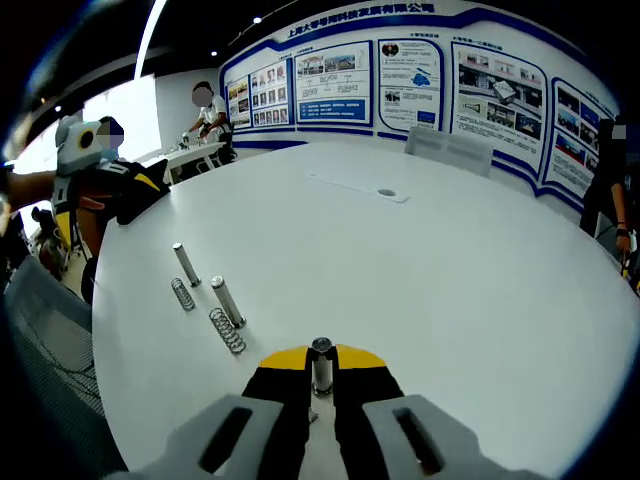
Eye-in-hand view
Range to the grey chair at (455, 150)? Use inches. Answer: 28.9 inches
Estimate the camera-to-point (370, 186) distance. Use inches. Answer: 18.7 inches
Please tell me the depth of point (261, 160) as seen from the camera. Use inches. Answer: 30.5 inches
